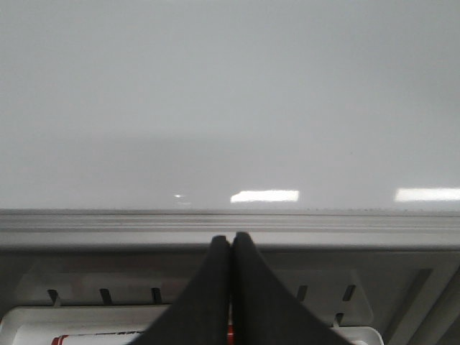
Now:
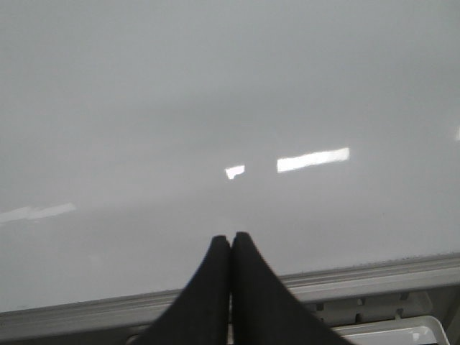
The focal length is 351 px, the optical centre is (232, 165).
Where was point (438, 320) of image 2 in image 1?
[379, 334]
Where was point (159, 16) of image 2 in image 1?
out of view
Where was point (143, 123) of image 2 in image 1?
out of view
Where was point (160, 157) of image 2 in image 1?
[98, 40]
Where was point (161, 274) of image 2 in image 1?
[68, 189]
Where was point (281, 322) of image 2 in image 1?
on the gripper
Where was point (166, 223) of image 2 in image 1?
[89, 124]
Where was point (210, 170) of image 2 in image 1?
[158, 69]
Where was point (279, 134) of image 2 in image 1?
[249, 43]
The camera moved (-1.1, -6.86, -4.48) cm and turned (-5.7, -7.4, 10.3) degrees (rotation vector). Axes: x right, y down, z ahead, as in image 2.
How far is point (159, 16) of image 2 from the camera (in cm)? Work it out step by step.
Same point in image 1: out of view, so can't triangulate
Depth ~ 22.8 cm
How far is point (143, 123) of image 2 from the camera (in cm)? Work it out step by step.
Same point in image 1: out of view, so can't triangulate
Depth ~ 23.4 cm
